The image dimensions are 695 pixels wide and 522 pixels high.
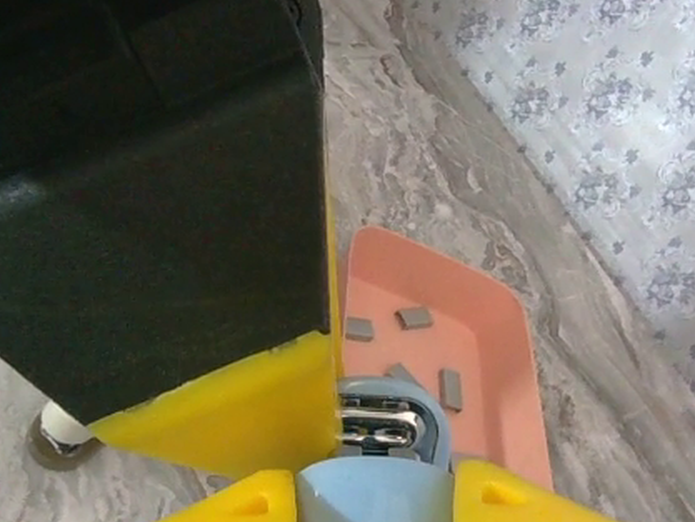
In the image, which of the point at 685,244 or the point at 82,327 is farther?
the point at 685,244

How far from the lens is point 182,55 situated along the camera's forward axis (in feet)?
0.26

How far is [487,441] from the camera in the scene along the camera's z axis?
1.301 feet

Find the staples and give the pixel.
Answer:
[412,316]

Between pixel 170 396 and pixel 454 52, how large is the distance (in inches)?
28.13

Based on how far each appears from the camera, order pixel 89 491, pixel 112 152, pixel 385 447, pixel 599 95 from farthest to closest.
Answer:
1. pixel 599 95
2. pixel 89 491
3. pixel 385 447
4. pixel 112 152

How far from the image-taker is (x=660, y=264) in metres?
0.59

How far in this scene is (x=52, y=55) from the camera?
0.260ft

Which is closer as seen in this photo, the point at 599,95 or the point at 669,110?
the point at 669,110

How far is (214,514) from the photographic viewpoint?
7.8 cm

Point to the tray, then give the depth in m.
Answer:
[494,304], 0.437 m

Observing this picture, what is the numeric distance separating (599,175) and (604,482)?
0.31 meters

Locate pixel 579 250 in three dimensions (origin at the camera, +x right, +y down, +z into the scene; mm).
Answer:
(218, -9, 606)

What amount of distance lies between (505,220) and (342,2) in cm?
29.1

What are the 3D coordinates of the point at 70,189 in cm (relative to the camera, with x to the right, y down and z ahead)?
(-3.3, -0.9, 7.8)

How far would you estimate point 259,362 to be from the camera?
87 millimetres

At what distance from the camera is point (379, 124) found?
22.07 inches

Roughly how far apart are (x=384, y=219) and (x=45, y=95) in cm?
40.9

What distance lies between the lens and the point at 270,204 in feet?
0.26
